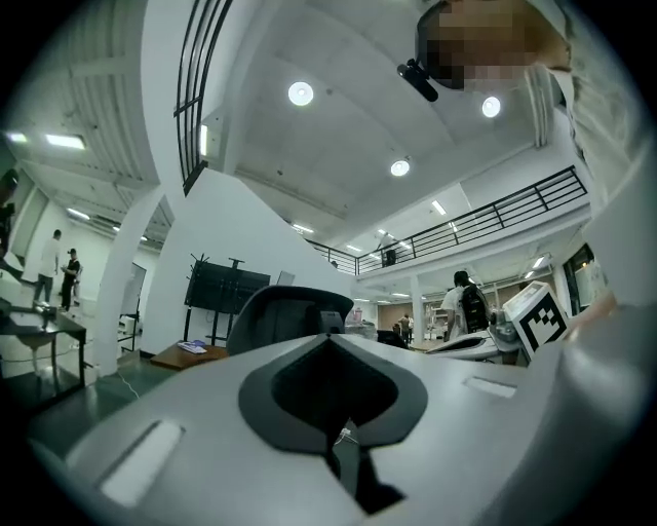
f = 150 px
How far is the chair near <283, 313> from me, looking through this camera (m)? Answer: 0.32 metres.
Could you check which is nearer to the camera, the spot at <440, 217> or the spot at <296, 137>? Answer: The spot at <296, 137>.
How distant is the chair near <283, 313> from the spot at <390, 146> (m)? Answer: 5.59 metres.
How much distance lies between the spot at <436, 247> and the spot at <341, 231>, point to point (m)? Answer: 4.67 metres.
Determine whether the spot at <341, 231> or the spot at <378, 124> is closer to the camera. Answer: The spot at <378, 124>.
